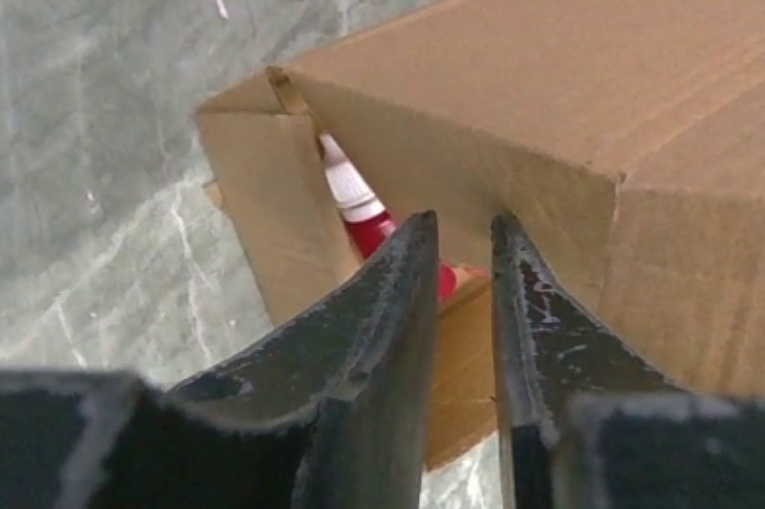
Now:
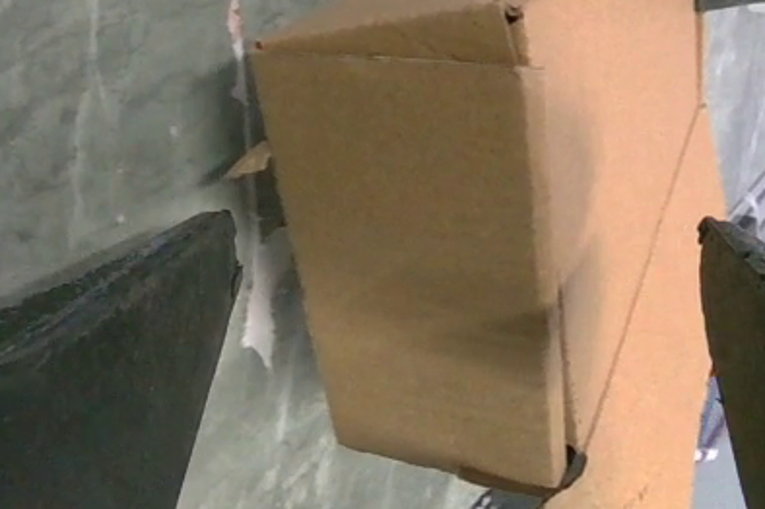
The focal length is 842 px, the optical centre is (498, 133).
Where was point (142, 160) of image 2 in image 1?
[247, 309]
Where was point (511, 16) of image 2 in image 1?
moved
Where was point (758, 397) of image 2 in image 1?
on the gripper
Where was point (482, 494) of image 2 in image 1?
hidden
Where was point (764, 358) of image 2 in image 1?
on the gripper
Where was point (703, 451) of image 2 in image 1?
out of view
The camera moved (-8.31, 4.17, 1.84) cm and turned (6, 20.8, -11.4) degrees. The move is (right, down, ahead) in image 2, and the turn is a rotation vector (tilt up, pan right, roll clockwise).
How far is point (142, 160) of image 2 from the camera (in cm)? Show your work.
In image 1: (247, 309)
Lens distortion: small
Without the rotation = (247, 309) rotated by (-6, -20.8, 11.4) degrees = (-210, 351)
Disparity in x = -210 − 142 = -352 px
Pixels from centre = -210 − 498 = -708 px
Depth = (focal length × move right − pixels from centre × move ahead) / disparity = (842 × (-8.31) − (-708) × 1.84) / (-352) = (-6997.02 − (-1302.72)) / (-352) = -5694.3 / (-352) = 16.2 cm
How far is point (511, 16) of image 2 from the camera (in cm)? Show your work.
In image 1: it moved, so can't triangulate
Depth ≈ 12.9 cm
